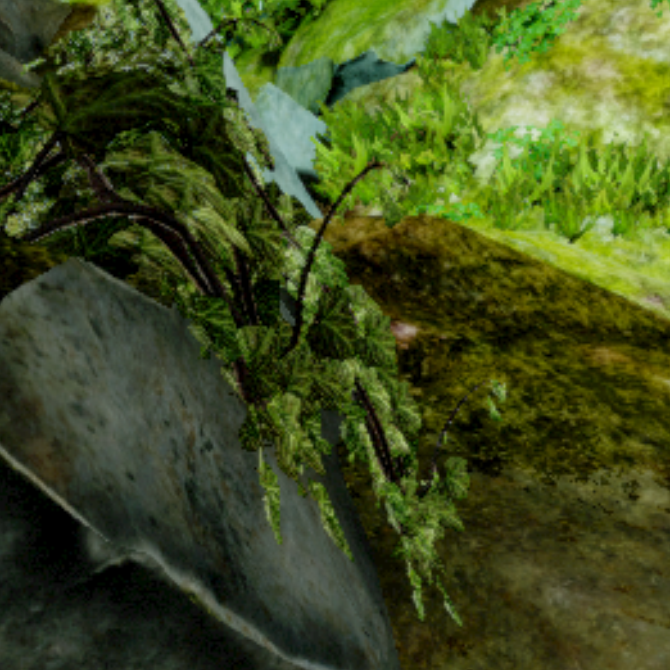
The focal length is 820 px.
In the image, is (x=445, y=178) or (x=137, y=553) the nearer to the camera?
(x=137, y=553)

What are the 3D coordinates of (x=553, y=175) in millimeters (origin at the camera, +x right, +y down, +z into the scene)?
(1416, -1002, 6596)

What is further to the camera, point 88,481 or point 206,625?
point 206,625

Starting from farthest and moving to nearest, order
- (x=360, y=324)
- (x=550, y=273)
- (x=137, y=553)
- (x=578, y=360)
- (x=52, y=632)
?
(x=550, y=273), (x=578, y=360), (x=360, y=324), (x=137, y=553), (x=52, y=632)

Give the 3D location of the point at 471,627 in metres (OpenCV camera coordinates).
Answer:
(0.43, 0.94, 2.66)

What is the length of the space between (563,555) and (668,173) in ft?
14.1

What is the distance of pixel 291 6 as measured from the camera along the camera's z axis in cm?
1005

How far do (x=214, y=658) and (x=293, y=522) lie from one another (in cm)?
49

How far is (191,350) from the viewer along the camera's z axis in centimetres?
145

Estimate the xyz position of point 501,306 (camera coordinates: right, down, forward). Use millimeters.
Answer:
(795, -91, 4598)

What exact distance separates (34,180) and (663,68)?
649cm

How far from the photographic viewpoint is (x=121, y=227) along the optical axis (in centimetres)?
139

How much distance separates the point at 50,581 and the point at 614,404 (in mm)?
3422

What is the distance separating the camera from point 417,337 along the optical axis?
3887 millimetres

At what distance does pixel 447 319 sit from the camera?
4.21m

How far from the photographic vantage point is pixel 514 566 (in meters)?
2.74

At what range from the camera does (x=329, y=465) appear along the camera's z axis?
2671mm

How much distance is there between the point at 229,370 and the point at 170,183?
12.8 inches

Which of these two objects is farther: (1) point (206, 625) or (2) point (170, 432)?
(2) point (170, 432)

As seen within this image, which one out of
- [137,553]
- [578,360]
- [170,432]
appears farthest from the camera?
[578,360]

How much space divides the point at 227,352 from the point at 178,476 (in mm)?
197

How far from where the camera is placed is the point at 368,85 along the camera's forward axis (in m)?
8.85

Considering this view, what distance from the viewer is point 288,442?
4.98 ft
